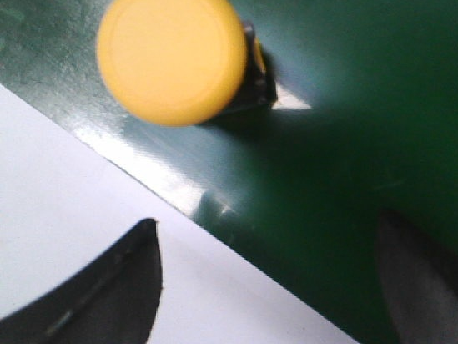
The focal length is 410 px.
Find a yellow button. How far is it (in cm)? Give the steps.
Pixel: (171, 45)
Endpoints: (97, 50), (246, 50)
Span in the image = 246 − 97 = 149 px
Physical span ≈ 3.5 cm
Distance = focal length × physical span ÷ span in the image = 410 × 3.5 ÷ 149 = 9.6 cm
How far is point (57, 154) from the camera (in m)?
0.259
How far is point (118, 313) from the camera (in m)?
0.087
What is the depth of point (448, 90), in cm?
17.2
